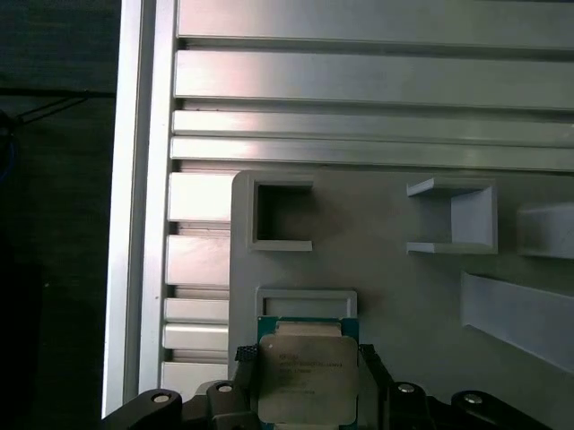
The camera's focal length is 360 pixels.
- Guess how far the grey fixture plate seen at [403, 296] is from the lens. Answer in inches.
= 8.5
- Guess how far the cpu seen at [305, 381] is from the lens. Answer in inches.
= 5.9
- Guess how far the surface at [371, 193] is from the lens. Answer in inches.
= 8.6
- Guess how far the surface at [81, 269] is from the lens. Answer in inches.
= 41.2
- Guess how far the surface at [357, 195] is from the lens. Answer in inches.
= 8.6
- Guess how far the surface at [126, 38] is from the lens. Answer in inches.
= 9.0
